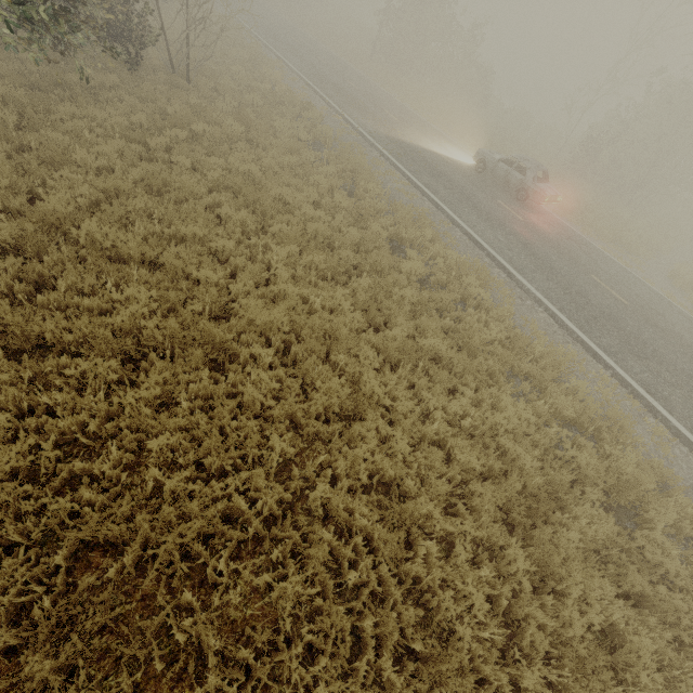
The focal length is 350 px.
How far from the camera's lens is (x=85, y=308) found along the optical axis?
5.41 meters

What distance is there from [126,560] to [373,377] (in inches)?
152

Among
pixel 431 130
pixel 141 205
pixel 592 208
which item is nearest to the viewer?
pixel 141 205

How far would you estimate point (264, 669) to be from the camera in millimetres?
3201

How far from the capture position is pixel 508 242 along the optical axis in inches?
475

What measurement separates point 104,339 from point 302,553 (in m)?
4.01

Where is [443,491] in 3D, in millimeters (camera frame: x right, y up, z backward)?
(1338, -1996, -4785)

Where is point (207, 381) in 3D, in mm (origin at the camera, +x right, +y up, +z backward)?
(-1983, -501, -4938)

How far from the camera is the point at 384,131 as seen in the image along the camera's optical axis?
668 inches

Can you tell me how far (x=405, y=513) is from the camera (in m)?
4.71

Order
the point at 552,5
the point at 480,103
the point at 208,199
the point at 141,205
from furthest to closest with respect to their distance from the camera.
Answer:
the point at 552,5
the point at 480,103
the point at 208,199
the point at 141,205

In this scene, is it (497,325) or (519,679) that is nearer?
(519,679)

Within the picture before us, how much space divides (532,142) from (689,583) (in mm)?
32191

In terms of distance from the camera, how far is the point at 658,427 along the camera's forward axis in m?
7.56

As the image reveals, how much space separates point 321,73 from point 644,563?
88.4 feet

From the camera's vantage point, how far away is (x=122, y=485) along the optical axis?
419 centimetres

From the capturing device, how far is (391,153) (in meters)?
15.1

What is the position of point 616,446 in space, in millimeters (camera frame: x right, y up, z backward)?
(4931, -1828, -6324)

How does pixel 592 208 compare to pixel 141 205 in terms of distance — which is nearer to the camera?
pixel 141 205

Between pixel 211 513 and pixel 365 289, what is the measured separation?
5.45 m

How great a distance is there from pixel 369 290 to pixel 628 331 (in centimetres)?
800

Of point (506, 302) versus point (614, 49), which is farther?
point (614, 49)
